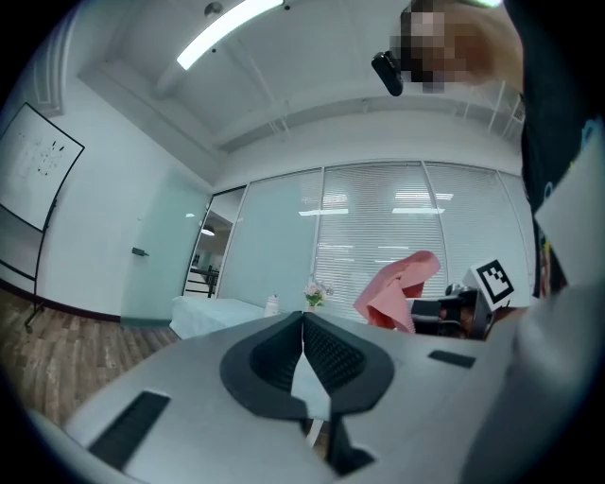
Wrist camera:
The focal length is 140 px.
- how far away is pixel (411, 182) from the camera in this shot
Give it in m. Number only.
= 1.096
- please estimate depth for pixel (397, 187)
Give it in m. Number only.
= 1.139
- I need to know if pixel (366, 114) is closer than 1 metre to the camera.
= No.
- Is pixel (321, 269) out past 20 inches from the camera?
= Yes.
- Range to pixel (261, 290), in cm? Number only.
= 132.4
